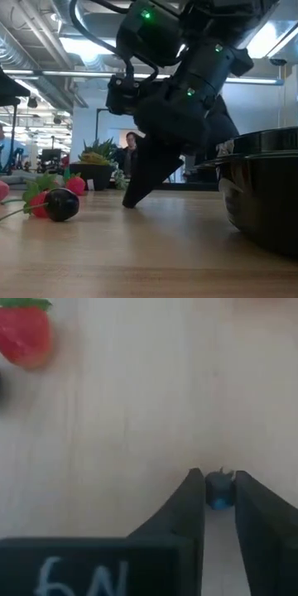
By my estimate, the tiny dark berry at <218, 494> is 3.9 inches from the camera.
By my estimate, the surface at <24, 387> is 4.8 inches from the camera.
By my estimate, the strawberry at <18, 331> is 4.6 inches from the camera.
By my estimate, the surface at <256, 391> is 4.2 inches from the camera.
By my estimate, the surface at <256, 551> is 2.6 inches from the camera.
By my estimate, the surface at <269, 441> is 4.1 inches from the camera.
Looking at the surface at <166, 390> and the surface at <291, 532>, the one further back is the surface at <166, 390>.
Seen from the camera, the surface at <207, 463> lies at a depth of 4.2 inches.
